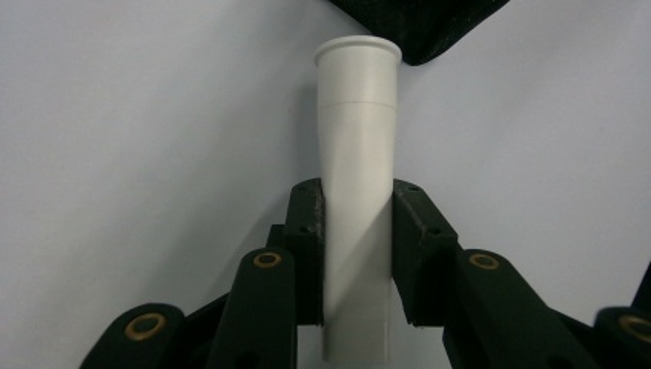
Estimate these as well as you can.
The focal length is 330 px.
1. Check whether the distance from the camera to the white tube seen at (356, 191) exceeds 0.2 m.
nope
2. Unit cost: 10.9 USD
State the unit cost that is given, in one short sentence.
The unit cost is 10.9 USD.
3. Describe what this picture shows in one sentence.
A black two-jawed gripper holds a white tube with a rimmed end over a plain pale surface, with part of a black object at the top edge.
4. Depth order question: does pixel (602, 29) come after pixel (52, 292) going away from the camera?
yep
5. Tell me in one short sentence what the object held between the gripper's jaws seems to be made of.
It seems to be made of smooth plastic.
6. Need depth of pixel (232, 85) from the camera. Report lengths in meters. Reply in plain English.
Its depth is about 0.126 m.
